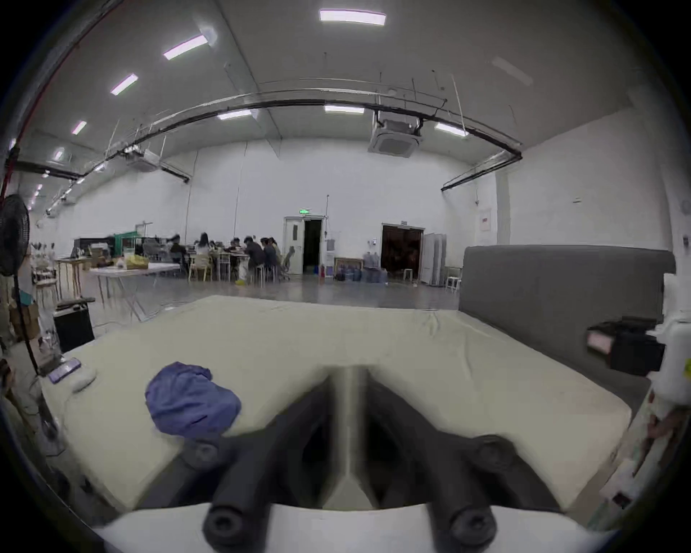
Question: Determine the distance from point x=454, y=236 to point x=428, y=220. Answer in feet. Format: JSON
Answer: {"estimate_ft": 4.3}

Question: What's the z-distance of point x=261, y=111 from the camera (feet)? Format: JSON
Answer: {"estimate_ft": 14.5}

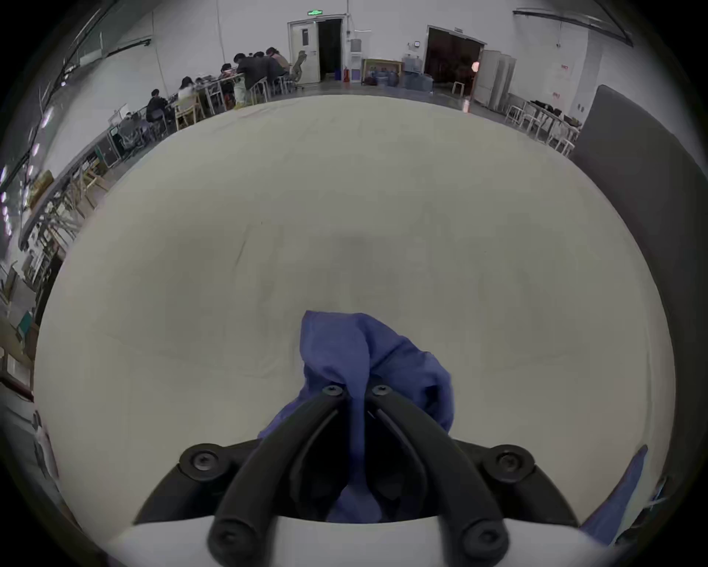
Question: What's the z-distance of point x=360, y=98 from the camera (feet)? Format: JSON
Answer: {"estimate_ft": 1.6}

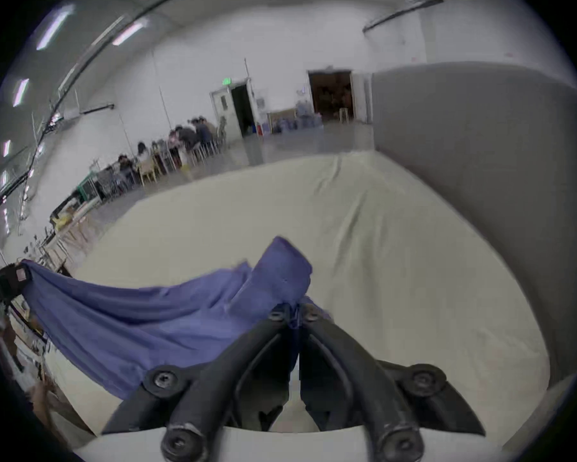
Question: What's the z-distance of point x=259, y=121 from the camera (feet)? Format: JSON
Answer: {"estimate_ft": 18.5}

